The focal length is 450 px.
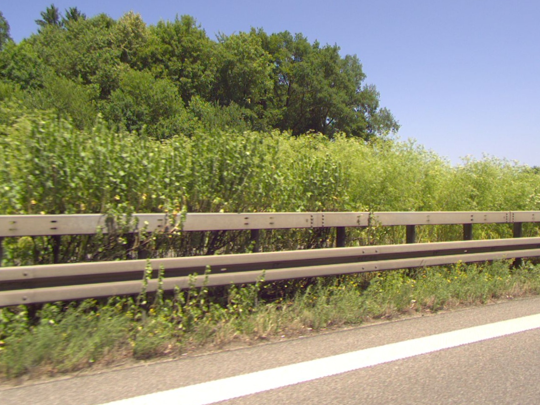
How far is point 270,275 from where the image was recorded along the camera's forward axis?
496 cm

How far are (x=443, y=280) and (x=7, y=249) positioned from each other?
522 centimetres

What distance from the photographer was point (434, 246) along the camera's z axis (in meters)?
6.38

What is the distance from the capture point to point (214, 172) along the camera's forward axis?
5.00 m

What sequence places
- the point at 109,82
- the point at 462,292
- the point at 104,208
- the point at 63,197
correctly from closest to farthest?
the point at 63,197, the point at 104,208, the point at 462,292, the point at 109,82

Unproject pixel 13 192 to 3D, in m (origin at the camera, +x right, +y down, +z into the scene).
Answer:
(-2.40, -0.08, 4.06)

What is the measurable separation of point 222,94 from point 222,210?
41602mm

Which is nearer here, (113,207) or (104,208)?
(113,207)

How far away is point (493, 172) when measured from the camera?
799 cm

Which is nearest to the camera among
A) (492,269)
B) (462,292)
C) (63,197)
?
(63,197)

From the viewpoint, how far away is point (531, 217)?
8022 millimetres

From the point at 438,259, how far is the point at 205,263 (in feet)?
11.6

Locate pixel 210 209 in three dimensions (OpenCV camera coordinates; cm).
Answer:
(-66, 7, 489)

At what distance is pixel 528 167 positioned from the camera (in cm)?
956

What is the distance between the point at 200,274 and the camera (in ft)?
14.8

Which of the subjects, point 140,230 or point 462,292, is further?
point 462,292

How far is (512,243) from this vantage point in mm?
7515

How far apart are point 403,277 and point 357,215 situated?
98cm

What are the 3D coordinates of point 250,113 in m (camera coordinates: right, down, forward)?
(-1.98, -8.41, 43.91)

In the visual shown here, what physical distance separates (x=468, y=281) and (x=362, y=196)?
1797 mm

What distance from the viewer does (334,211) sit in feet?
18.6

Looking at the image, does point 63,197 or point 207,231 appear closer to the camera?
point 63,197

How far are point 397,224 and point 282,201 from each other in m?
2.48
